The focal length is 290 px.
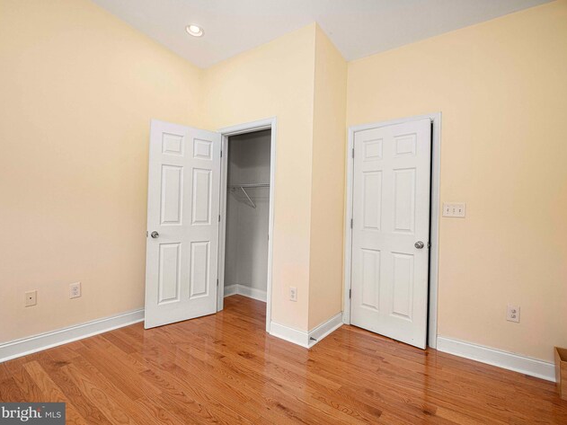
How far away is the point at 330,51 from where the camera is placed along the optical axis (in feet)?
9.13

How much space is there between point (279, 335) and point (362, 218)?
1.41m

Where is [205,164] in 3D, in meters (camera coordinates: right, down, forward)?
(-0.85, -0.52, 3.11)

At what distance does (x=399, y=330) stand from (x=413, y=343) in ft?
0.51

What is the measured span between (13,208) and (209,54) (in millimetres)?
2336

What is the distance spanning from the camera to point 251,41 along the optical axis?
9.49 feet

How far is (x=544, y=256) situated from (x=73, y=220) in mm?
3783

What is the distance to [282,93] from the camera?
2744mm

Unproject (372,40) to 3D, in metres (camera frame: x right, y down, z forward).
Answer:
(0.84, -1.63, 2.71)

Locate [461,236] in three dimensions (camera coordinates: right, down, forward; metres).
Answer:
(1.51, 0.21, 2.43)

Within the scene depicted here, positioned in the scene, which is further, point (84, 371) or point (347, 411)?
point (84, 371)

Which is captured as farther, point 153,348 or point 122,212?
point 122,212

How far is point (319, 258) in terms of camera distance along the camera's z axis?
8.80 feet

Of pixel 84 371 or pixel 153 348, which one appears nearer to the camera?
pixel 84 371

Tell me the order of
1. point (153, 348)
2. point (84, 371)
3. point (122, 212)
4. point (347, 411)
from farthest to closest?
1. point (122, 212)
2. point (153, 348)
3. point (84, 371)
4. point (347, 411)

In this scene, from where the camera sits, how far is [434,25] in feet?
8.07

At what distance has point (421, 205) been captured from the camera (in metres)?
2.56

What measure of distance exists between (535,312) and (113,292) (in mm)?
3590

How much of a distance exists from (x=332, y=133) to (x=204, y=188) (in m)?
1.46

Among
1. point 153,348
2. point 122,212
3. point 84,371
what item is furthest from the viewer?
point 122,212

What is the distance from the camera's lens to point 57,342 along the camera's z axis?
2.39 meters

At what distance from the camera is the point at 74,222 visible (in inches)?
98.0

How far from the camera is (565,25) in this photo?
2.08 metres
